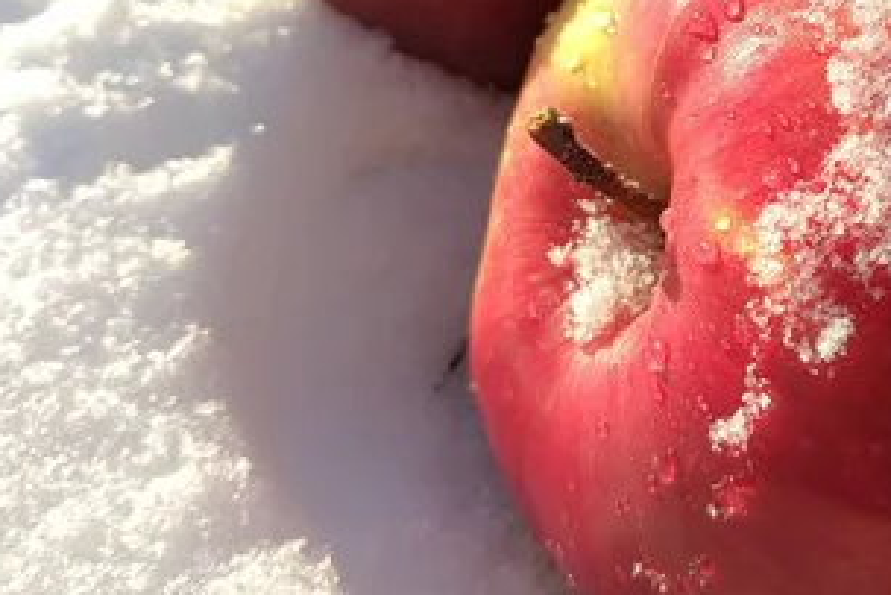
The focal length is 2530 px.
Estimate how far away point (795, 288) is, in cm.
22.5
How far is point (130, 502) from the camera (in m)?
0.268
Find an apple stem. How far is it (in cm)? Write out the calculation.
Position in the image: (590, 165)
Endpoints: (531, 115), (660, 224)
Apparent size = √((660 − 531)² + (224 − 115)²) = 169 px
Actual size ≈ 1.7 cm
Distance from the camera = focal length × actual size / apparent size = 2530 × 1.7 / 169 = 25.4 cm
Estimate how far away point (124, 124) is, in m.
0.299
